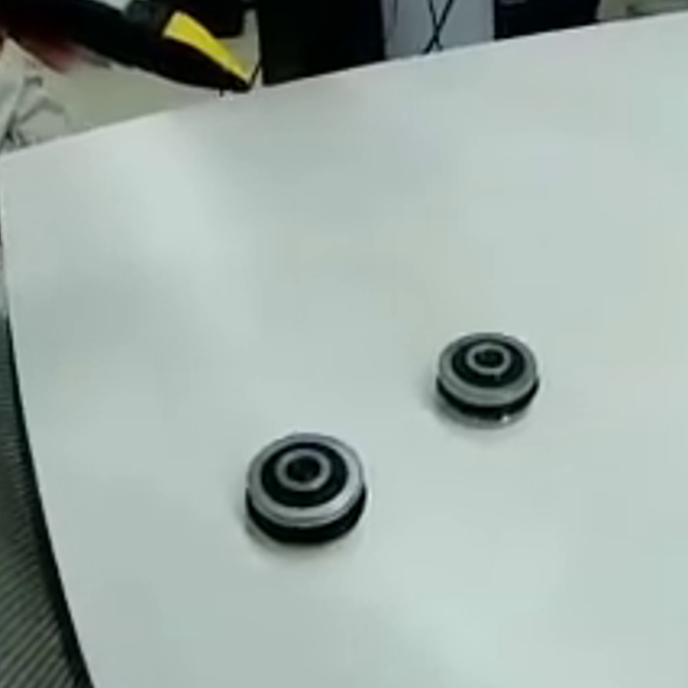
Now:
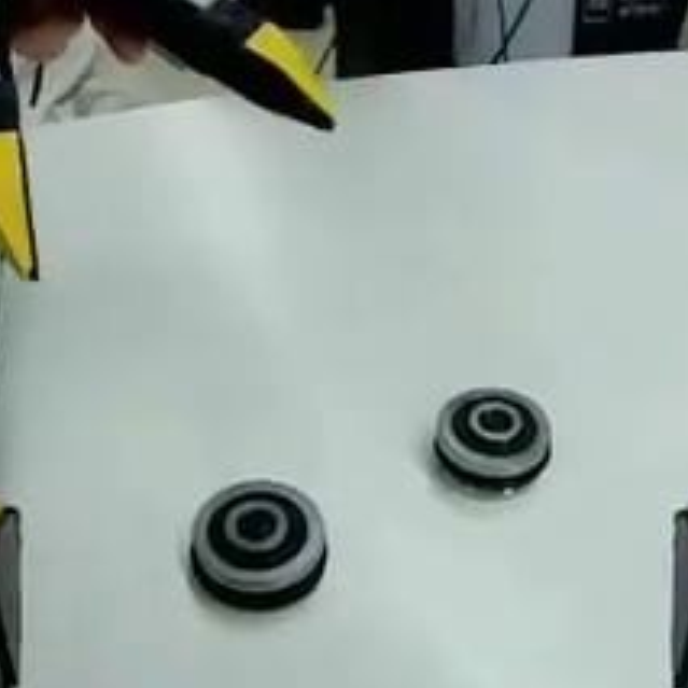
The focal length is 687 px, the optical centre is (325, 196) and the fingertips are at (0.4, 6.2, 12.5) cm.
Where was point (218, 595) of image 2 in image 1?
[273, 534]
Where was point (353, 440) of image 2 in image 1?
[361, 388]
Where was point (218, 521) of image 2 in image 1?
[269, 469]
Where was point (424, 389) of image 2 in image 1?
[417, 340]
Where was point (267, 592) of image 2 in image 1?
[318, 527]
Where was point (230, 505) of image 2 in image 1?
[278, 455]
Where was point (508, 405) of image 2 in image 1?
[498, 345]
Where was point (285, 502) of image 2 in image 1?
[324, 448]
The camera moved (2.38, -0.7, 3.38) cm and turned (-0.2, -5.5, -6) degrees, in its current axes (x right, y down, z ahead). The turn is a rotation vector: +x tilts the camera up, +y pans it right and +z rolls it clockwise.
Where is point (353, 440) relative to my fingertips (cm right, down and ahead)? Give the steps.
In image 1: (361, 388)
Lens distortion: small
Without the rotation = (361, 388) rotated by (0.2, 5.5, 6) degrees = (407, 393)
Disparity in x = 407 − 353 = 54 px
Pixels from centre = 407 − 325 = 82 px
Depth = (focal length × move right − pixels from centre × move ahead) / disparity = (687 × 2.38 − 82 × 3.38) / 54 = (1635.06 − 277.16) / 54 = 1357.9 / 54 = 25.1 cm
Right of the camera ≈ 1.1 cm
Down from the camera ≈ 9.4 cm
Offset = (right, down, depth) − fingertips = (1.1, 9.4, 25.1) − (0.4, 6.2, 12.5) = (0.7, 3.2, 12.6) cm
Would the fingertips close on that exact spot? no
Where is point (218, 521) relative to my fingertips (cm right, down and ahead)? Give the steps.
In image 1: (269, 469)
Lens distortion: large, but it has little effect on this depth
Without the rotation = (269, 469) rotated by (0.2, 5.5, 6) degrees = (307, 461)
Disparity in x = 307 − 218 = 89 px
Pixels from centre = 307 − 325 = -18 px
Depth = (focal length × move right − pixels from centre × move ahead) / disparity = (687 × 2.38 − (-18) × 3.38) / 89 = (1635.06 − (-60.84)) / 89 = 1695.9 / 89 = 19.1 cm
Right of the camera ≈ -3.3 cm
Down from the camera ≈ 9.9 cm
Offset = (right, down, depth) − fingertips = (-3.3, 9.9, 19.1) − (0.4, 6.2, 12.5) = (-3.7, 3.7, 6.6) cm
Would the fingertips close on that exact spot? no
